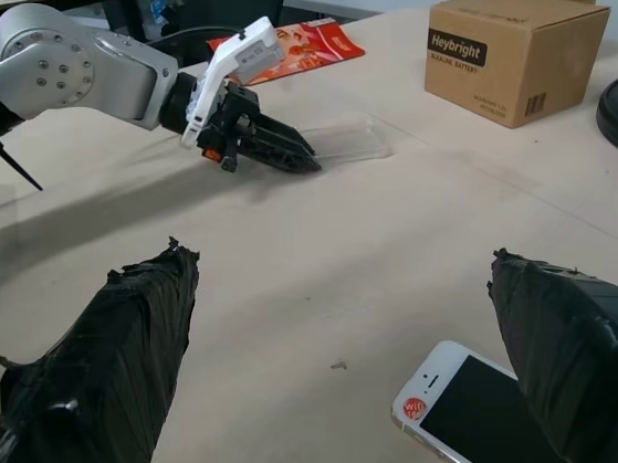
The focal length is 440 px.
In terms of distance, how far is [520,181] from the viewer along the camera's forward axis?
0.326 m

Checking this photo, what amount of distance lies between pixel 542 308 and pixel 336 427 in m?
0.141

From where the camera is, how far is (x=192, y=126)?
1.008 ft

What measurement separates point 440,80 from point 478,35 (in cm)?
6.3

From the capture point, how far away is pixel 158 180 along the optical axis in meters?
0.374

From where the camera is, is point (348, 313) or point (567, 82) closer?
point (348, 313)

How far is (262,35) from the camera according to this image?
291 mm

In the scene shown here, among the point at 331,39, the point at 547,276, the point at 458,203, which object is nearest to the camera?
the point at 547,276

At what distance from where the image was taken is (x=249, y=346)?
23.3 centimetres

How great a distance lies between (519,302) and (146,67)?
0.944 ft

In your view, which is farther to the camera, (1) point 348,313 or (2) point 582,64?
(2) point 582,64

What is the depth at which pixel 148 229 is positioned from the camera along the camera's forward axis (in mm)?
322

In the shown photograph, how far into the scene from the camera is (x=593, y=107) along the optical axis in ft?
1.314

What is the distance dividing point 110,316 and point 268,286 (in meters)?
0.199

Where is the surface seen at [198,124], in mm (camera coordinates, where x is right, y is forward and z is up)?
(-79, 306, 76)

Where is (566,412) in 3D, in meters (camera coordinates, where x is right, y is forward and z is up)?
(0.042, 0.072, -0.030)

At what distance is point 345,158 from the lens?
0.371 metres

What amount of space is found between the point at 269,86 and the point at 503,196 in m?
0.322

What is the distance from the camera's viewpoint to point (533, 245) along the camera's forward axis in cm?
26.9

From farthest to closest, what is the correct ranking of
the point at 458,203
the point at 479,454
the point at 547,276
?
the point at 458,203 > the point at 479,454 > the point at 547,276

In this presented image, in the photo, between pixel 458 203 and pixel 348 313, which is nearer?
pixel 348 313

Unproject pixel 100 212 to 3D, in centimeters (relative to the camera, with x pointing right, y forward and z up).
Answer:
(-16.9, 34.6, 1.5)

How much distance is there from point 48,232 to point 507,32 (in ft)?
1.320
